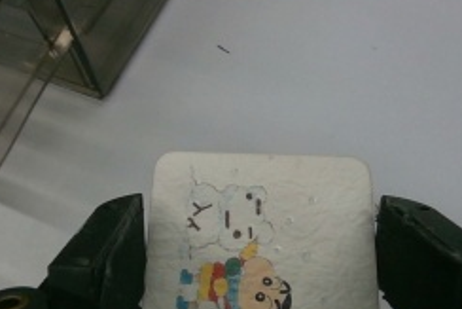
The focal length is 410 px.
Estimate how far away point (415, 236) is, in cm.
7.7
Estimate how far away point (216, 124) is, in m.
0.177
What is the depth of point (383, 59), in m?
0.188
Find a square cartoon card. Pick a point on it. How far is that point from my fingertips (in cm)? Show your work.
Where the fingertips would meet: pixel (257, 222), depth ~ 11.2 cm
Square cartoon card: pixel (260, 304), depth ~ 8.5 cm
Ahead = object depth - fingertip depth = 8.5 - 11.2 = -2.7 cm
Right of the fingertips ~ -0.2 cm
Down from the fingertips ~ 1.5 cm
Total distance = sqrt(ahead**2 + right**2 + down**2) = sqrt((-2.7)**2 + (-0.2)**2 + 1.5**2) = 3.1 cm
